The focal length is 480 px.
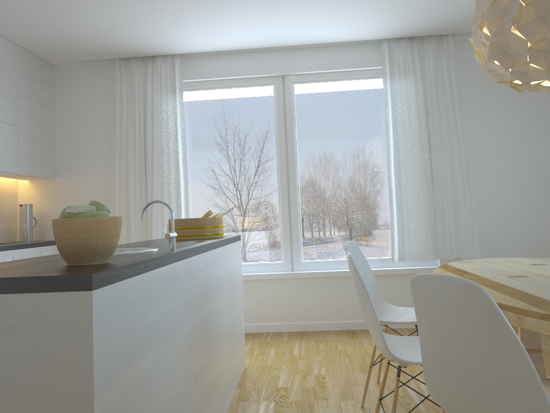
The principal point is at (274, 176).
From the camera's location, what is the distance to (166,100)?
15.2 feet

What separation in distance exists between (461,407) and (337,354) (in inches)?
98.1

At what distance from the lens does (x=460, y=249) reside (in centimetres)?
430

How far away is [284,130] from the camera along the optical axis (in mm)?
4723

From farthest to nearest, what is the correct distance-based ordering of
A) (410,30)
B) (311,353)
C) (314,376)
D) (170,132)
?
(170,132)
(410,30)
(311,353)
(314,376)

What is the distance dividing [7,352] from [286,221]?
11.6 ft

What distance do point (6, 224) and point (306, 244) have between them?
2.89 meters

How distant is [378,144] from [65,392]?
389cm

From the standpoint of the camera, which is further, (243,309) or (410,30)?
(410,30)

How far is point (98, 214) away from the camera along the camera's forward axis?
4.82 feet

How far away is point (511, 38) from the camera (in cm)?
206

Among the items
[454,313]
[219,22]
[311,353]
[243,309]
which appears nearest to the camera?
[454,313]

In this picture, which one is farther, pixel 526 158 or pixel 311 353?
pixel 526 158

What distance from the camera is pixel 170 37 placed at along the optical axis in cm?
424

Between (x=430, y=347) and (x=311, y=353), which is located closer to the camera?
(x=430, y=347)

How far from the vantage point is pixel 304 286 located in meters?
4.47

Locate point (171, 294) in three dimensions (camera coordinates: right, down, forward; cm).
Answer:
(-38, 44, 176)

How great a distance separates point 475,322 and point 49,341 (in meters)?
1.02

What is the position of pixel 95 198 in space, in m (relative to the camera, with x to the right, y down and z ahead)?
(-1.77, 0.21, 4.70)

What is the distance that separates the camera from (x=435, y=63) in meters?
4.49

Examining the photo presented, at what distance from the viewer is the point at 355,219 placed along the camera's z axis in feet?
15.0

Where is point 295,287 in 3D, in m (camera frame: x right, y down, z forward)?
(0.19, 1.05, 4.48)

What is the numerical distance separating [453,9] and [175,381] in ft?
11.7
